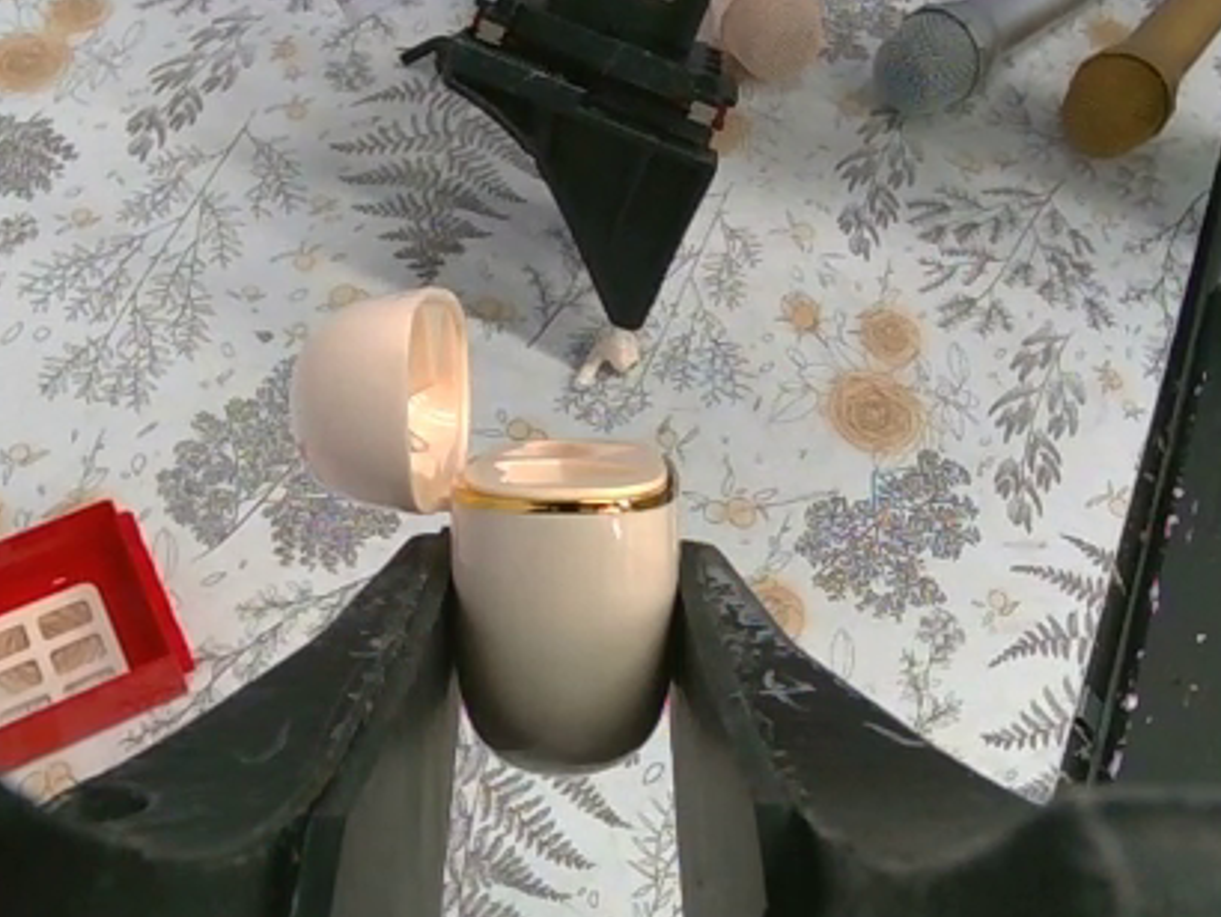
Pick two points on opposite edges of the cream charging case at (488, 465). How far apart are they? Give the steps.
Real span ~ 4.9 cm
Edge pixels: (382, 297), (653, 725)
Span in pixels = sqrt((653 - 382)**2 + (725 - 297)**2) = 507 px
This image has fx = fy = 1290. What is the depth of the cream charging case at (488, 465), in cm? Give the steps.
Depth = focal length * real span / span in pixels = 1290 * 4.9 / 507 = 12.5 cm
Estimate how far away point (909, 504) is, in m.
0.504
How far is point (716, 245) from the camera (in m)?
0.567
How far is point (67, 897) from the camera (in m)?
0.043
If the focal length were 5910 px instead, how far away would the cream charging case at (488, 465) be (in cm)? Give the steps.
Depth = focal length * real span / span in pixels = 5910 * 4.9 / 507 = 57.1 cm
